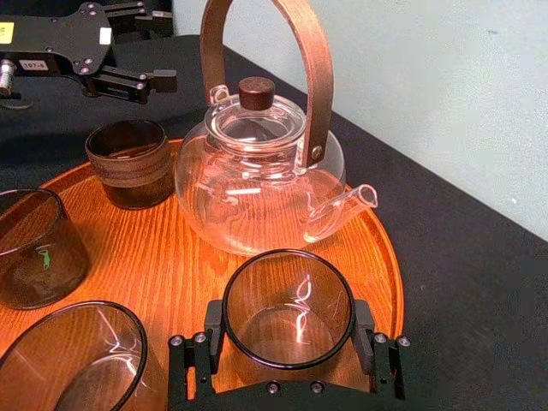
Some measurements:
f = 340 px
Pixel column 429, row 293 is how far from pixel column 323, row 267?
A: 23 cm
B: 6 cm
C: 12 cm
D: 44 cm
C
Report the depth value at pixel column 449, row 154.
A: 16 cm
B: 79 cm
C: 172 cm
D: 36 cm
D
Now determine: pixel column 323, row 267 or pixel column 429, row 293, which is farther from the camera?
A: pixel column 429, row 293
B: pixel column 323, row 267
A
